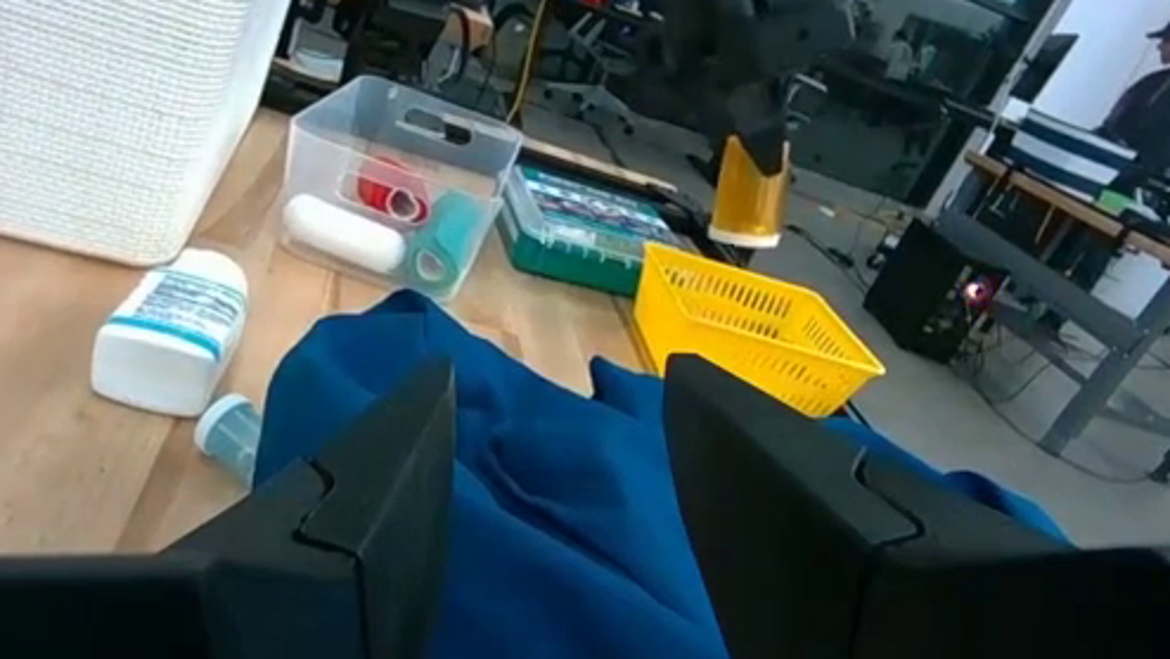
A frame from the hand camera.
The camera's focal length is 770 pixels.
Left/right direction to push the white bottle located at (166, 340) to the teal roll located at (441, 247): right.
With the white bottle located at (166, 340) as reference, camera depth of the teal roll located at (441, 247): farther.
